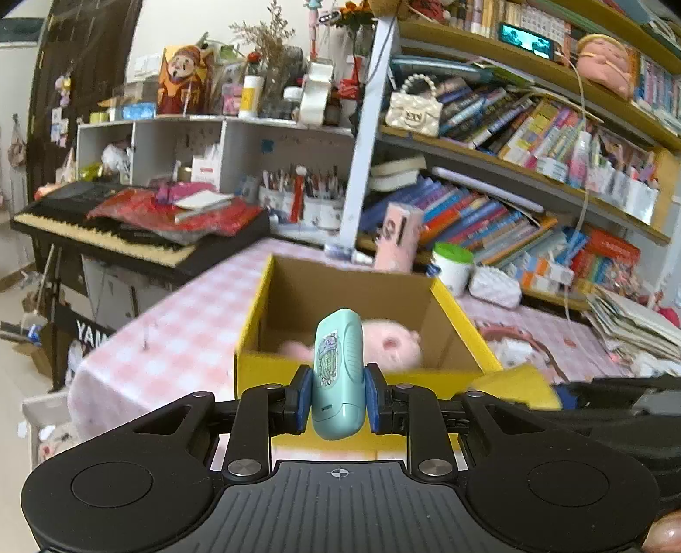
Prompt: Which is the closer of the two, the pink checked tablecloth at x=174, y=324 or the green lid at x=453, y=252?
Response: the pink checked tablecloth

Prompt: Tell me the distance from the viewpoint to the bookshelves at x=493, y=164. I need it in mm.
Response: ~749 millimetres

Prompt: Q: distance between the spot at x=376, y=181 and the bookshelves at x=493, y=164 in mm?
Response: ~315 millimetres

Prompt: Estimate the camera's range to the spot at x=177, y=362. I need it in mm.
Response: ~372 millimetres

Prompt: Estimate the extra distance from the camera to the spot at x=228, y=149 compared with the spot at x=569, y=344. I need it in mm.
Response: ~284 millimetres

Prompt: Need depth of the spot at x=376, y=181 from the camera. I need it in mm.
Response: ~796 millimetres

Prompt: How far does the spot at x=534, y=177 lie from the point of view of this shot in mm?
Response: ~683 millimetres

